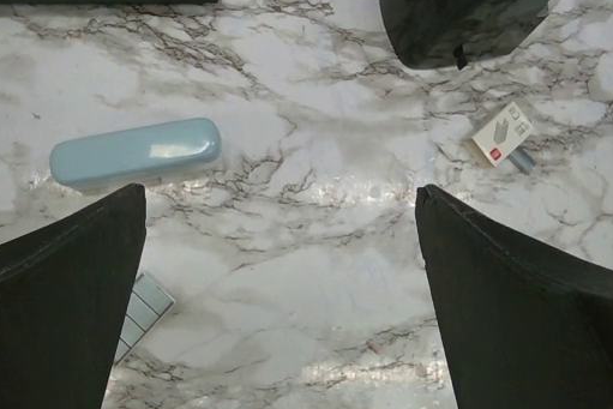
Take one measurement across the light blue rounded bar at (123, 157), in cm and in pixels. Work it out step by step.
Real size: about 10.5 cm
Edge pixels: (50, 170), (220, 141)
Apparent size = sqrt((220 - 50)^2 + (170 - 141)^2) = 172 px
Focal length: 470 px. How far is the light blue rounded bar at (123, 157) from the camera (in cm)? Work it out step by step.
Distance = focal length * real size / apparent size = 470 * 10.5 / 172 = 28.7 cm
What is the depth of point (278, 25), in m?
0.378
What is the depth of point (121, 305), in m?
0.128
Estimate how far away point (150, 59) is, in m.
0.350
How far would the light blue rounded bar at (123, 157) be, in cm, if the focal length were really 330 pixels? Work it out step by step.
Distance = focal length * real size / apparent size = 330 * 10.5 / 172 = 20.1 cm
